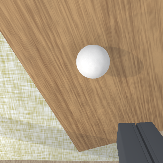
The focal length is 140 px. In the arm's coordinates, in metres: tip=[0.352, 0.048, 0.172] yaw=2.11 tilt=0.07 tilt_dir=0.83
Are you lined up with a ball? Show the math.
Ball: at (92, 61)
Going straight down, the gripper lands at: (94, 36)
Offset right in the image ≈ -0.010 m
Offset up in the image ≈ -0.028 m
Image right, in the arm's axes = (cos(yaw), sin(yaw)) = (cos(2.11), sin(2.11)) = (-0.513, 0.858)
Image up, in the arm's axes = (-sin(yaw), cos(yaw)) = (-0.858, -0.513)
Move = offset right × image right + offset up × image up = -0.010 × (-0.513, 0.858) + (-0.028) × (-0.858, -0.513) = (0.029, 0.006) m
New position = tip + move = (0.352, 0.048) + (0.029, 0.006) = (0.381, 0.054) m
Distance to move = √(0.029² + 0.006²) = 0.030 m
Lined up (within 0.02 m)? 0.030 ≥ 0.02, so no
